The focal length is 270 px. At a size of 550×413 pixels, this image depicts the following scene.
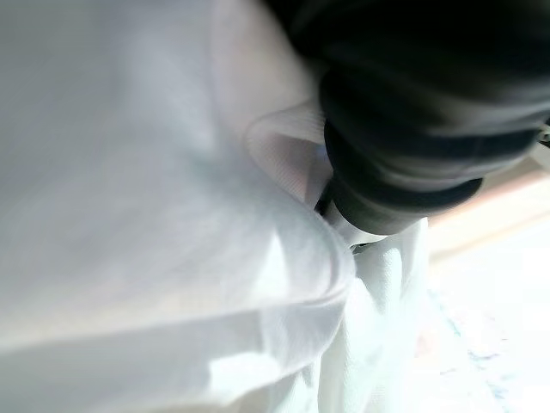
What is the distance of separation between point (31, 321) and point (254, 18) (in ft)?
0.358

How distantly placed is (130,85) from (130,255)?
5.4 centimetres

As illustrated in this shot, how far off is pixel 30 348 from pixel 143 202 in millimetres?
54

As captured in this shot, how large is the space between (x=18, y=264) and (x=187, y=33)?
0.083m

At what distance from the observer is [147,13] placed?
78 mm

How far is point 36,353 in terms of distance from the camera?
0.081 meters

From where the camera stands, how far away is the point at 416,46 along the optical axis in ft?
0.209

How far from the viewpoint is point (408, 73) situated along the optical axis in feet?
0.246

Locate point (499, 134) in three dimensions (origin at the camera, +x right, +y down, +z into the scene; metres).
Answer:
(0.083, -0.034, 0.104)

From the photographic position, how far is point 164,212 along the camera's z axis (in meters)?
0.092

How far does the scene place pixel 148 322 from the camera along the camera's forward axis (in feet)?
0.305

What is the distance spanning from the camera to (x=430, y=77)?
9.1 cm

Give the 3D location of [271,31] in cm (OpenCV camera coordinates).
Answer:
(-0.3, -5.5, 7.8)

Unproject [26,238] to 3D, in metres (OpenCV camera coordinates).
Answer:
(-0.073, 0.005, 0.078)

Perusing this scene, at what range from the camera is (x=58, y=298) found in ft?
0.268

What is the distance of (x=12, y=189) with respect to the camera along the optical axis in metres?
0.076

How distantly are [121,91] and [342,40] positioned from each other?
0.068 m

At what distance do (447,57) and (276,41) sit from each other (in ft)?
0.186
